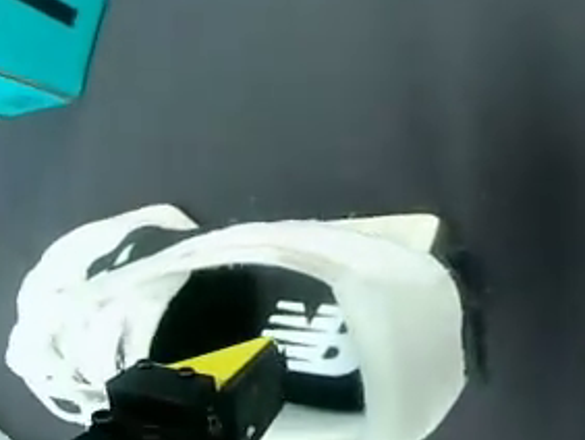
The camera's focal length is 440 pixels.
Range to the spot at (332, 401) in millimetres? Answer in JSON. Answer: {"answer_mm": 173}
Between the spot at (187, 171) and the spot at (127, 326), how far is it in millimetres? Answer in JSON. Answer: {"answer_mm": 127}
Please estimate how far the spot at (88, 125) lies from the spot at (567, 90). Report lengths in millimetres. Answer in JSON. Answer: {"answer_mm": 320}
Depth estimate for the spot at (181, 270), please. Report lengths in millimetres. Answer in JSON. Answer: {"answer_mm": 156}
In this picture, how far from the camera is the spot at (187, 171) in millimetres? Answer in JSON. Answer: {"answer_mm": 260}
please estimate depth for the spot at (127, 326)
Report lengths in millimetres. Answer in JSON. Answer: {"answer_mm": 152}
What is the distance between the camera and the spot at (567, 90) in millimetres? Answer in JSON. Answer: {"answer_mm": 174}
For the spot at (88, 125) and the spot at (403, 179), which is farther from the camera? Answer in JSON. Answer: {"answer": "spot at (88, 125)"}
